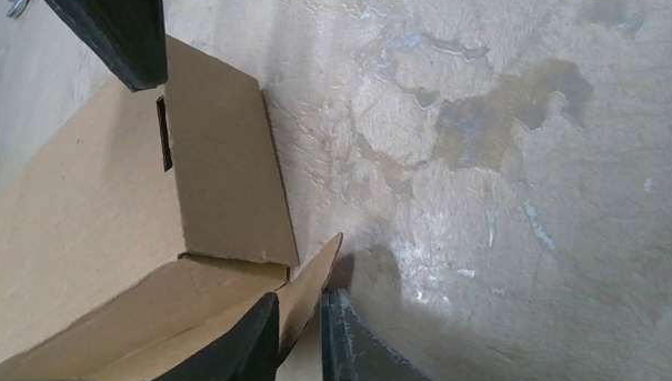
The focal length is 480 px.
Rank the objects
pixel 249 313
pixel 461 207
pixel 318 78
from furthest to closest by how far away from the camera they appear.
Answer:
pixel 318 78, pixel 461 207, pixel 249 313

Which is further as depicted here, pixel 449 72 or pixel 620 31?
pixel 449 72

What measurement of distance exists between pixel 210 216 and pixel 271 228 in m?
0.028

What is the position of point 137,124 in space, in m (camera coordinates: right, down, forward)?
(-0.071, -0.023, 0.172)

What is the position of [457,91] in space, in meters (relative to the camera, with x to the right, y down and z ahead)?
(0.040, -0.033, 0.162)

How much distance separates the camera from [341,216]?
0.176 meters

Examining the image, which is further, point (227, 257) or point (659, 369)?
point (227, 257)

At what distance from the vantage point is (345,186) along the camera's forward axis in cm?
17.8

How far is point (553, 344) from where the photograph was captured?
125mm

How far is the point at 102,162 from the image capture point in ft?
0.592

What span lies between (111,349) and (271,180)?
98 millimetres

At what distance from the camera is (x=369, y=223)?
6.62 inches

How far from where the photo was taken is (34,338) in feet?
0.596

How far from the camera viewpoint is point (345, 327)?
0.108 metres

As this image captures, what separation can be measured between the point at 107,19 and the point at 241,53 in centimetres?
12.7

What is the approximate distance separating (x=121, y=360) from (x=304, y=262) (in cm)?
9.9

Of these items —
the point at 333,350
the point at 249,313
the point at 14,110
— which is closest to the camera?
the point at 333,350

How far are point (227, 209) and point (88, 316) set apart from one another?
2.53 inches

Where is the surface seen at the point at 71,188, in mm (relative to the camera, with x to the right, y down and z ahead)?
(-107, -1, 191)

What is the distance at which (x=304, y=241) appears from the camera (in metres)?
0.183

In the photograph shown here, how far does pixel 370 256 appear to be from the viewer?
164mm

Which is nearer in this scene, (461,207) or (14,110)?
(461,207)

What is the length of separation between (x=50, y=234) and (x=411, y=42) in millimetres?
164
